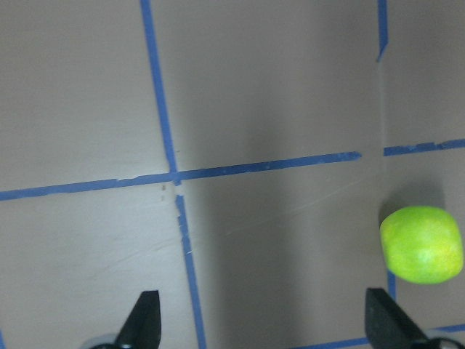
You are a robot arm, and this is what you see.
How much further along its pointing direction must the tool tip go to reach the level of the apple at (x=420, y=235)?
175mm.

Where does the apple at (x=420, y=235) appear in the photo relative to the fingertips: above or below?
Above.

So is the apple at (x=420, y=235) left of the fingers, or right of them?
Right.

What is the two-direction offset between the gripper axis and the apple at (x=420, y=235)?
Right 171mm, then down 22mm.

